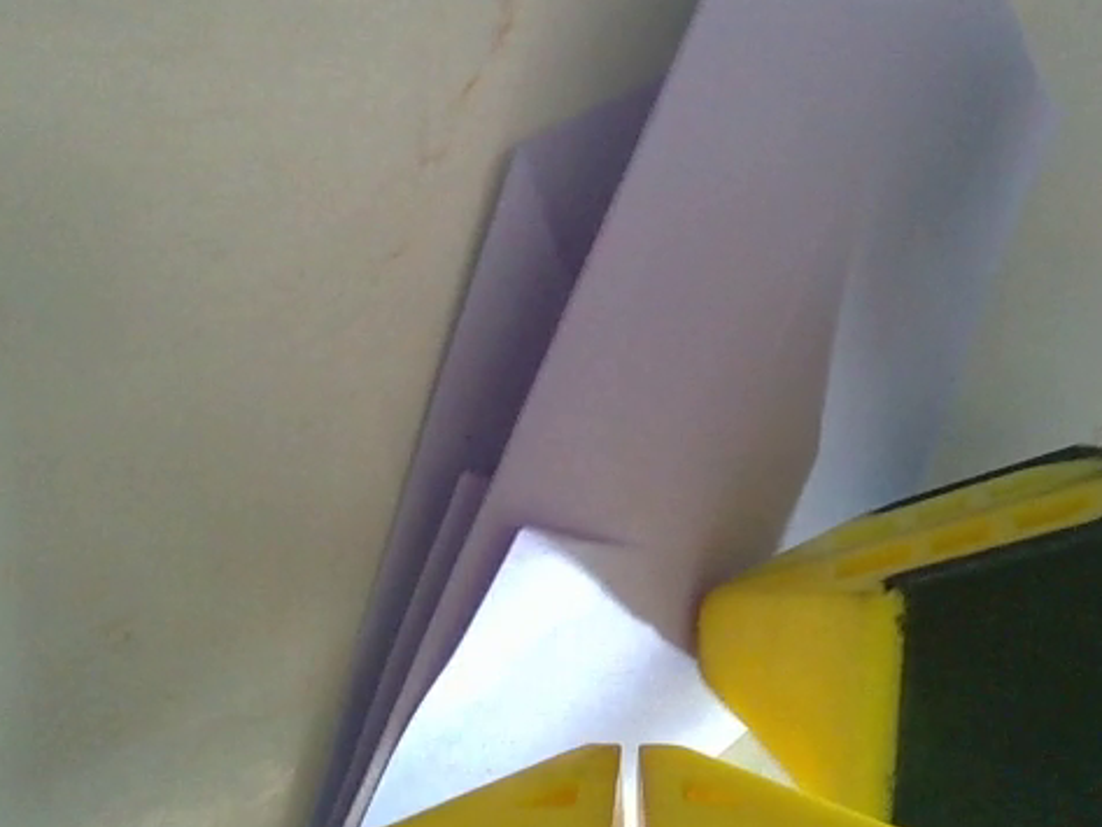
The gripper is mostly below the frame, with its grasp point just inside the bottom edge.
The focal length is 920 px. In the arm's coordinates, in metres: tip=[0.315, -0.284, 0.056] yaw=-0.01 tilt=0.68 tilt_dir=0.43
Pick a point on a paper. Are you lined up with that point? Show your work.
Paper: at (753, 338)
Where the gripper would land if lowered vertically: (458, 668)
Gap right in the image ~ 0.052 m
Gap up in the image ~ 0.043 m
Image right, in the arm's axes = (cos(yaw), sin(yaw)) = (cos(-0.01), sin(-0.01)) = (1.000, -0.010)
Image up, in the arm's axes = (-sin(yaw), cos(yaw)) = (0.010, 1.000)
Move = gap right * image right + gap up * image up = 0.052 * (1.000, -0.010) + 0.043 * (0.010, 1.000) = (0.052, 0.042) m
Goal = tip + move = (0.315, -0.284) + (0.052, 0.042) = (0.367, -0.242) m
Distance to move = sqrt(0.052**2 + 0.042**2) = 0.067 m
Lined up (within 0.02 m)? 0.067 >= 0.02, so no
